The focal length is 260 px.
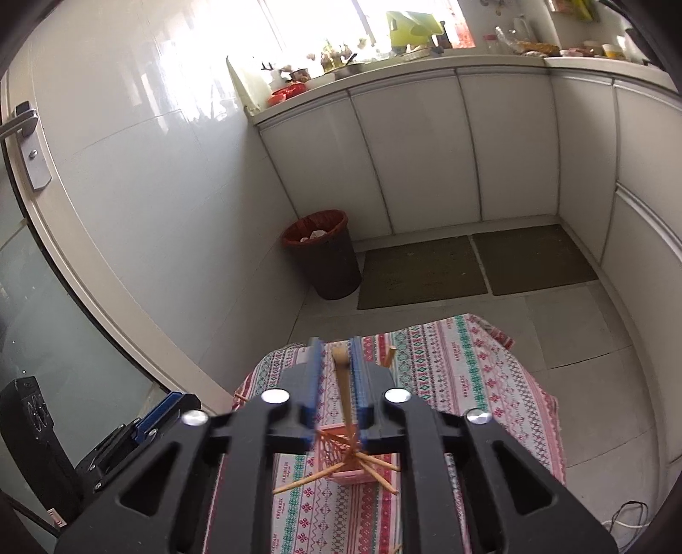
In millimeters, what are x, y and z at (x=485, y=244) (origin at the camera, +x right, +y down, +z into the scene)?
(641, -163, 996)

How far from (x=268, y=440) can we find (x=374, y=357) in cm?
44.1

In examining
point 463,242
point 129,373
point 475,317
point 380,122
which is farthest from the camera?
point 463,242

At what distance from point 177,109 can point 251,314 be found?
2.262ft

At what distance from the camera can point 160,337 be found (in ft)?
1.270

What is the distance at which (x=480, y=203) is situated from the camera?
3.058ft

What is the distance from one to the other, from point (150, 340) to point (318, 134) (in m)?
0.882

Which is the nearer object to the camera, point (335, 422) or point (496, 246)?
point (335, 422)

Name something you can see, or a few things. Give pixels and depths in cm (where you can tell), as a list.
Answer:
- small cloth-covered table (469, 367): 40.0 cm
- pink basket (341, 452)

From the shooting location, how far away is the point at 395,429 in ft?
0.213

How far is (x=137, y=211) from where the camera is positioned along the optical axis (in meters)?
0.452

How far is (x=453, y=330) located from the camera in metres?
0.460

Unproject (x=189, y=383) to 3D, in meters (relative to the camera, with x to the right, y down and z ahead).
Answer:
(-0.284, 0.196, 0.425)

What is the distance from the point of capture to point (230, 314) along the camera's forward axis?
72.5 centimetres

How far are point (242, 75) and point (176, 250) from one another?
2.612 feet

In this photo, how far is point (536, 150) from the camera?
2.302 ft

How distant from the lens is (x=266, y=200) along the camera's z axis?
0.955m

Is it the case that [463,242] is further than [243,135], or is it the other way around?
[463,242]
